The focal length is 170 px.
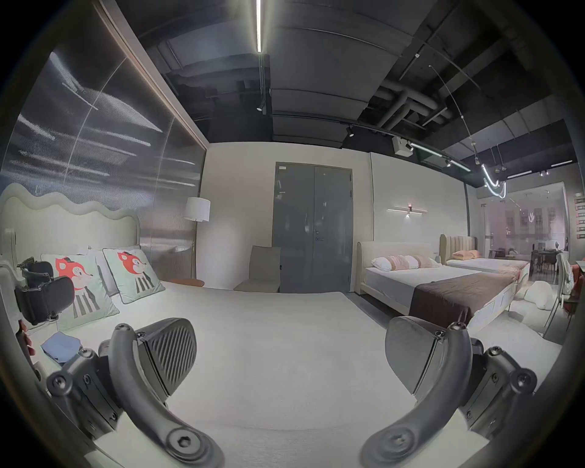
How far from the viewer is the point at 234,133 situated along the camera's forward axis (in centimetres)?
290.2

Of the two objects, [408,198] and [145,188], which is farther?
[408,198]

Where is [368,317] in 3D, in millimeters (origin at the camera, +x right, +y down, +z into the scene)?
(439, 475, 863)

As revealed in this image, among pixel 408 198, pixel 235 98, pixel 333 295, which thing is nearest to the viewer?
pixel 333 295

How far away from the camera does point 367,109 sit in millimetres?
2801

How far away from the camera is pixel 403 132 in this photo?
308.3 cm

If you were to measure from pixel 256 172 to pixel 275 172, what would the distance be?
349 millimetres

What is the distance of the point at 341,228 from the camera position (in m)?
3.027

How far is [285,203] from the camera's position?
2.947 meters

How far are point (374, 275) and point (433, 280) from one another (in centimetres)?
95.9

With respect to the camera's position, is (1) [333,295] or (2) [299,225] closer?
(1) [333,295]

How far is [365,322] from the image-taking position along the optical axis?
810 millimetres

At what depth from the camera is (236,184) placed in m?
2.873

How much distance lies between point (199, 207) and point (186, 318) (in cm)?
171.4

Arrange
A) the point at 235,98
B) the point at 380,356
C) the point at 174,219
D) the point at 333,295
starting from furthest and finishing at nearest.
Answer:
the point at 235,98
the point at 174,219
the point at 333,295
the point at 380,356

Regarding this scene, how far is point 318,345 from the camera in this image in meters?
0.618

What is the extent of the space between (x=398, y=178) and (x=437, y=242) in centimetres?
181.5

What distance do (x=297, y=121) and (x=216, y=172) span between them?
65.82 inches

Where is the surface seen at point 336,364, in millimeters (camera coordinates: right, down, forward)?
(156, 458, 491)

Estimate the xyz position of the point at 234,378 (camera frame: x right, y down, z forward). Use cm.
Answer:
(-17.9, 44.4, 39.6)

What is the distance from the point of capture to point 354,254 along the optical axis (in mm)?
3030

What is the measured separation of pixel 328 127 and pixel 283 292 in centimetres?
289.7
